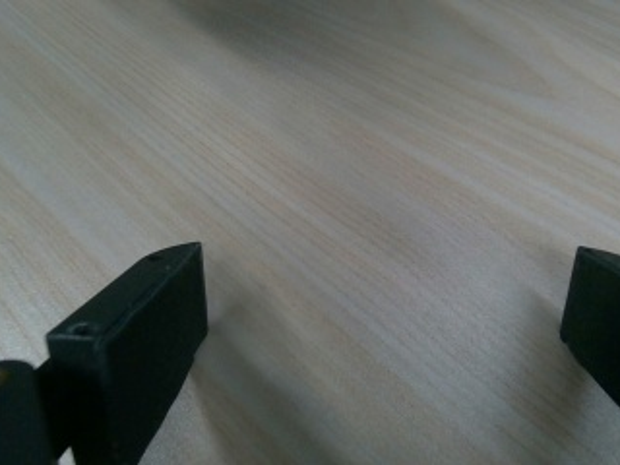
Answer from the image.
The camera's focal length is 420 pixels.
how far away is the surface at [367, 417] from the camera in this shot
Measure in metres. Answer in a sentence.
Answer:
The estimated depth of the surface at [367, 417] from the camera is 0.092 m.
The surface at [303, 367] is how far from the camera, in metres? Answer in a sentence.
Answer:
The range from the camera to the surface at [303, 367] is 0.099 m.
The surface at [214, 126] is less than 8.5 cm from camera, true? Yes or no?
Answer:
no
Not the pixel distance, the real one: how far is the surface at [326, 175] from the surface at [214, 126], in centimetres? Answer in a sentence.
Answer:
The direct distance between the surface at [326, 175] and the surface at [214, 126] works out to 4.0 cm.
